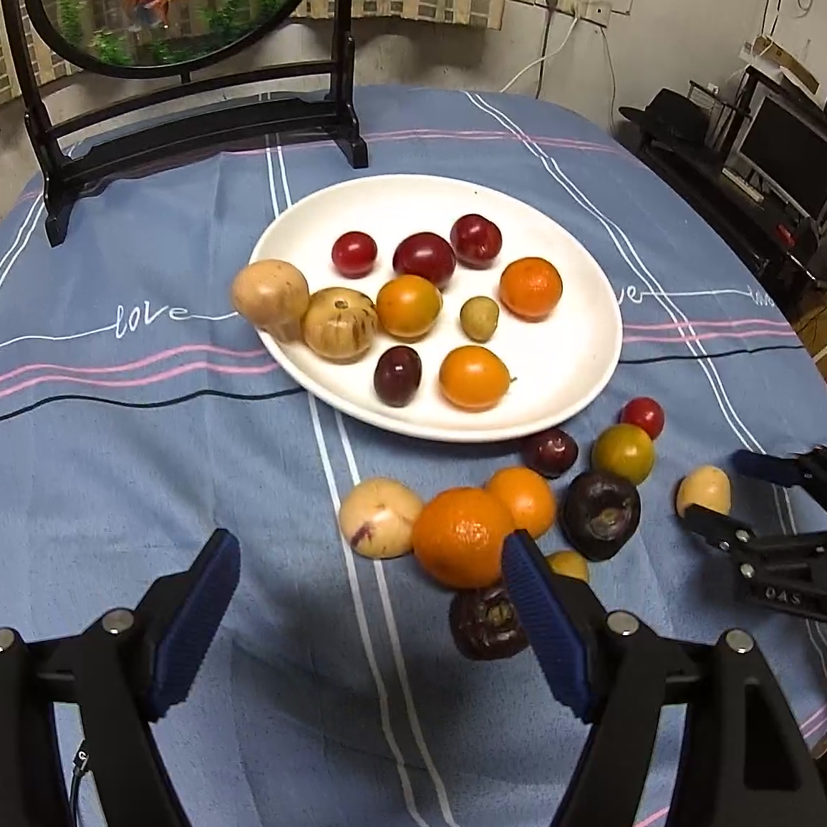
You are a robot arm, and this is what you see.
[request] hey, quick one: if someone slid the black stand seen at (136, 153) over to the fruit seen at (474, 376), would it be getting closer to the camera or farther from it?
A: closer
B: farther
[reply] A
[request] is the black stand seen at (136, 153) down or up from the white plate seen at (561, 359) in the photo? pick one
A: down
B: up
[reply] B
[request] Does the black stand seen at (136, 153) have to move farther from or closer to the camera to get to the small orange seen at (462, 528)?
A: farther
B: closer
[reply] B
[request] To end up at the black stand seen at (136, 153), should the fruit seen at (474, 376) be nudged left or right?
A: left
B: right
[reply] A
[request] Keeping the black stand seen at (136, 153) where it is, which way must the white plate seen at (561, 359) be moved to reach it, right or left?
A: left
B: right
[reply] A
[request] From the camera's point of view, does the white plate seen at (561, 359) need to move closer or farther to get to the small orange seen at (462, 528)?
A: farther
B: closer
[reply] B
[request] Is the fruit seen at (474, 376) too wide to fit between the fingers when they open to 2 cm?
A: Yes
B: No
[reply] A
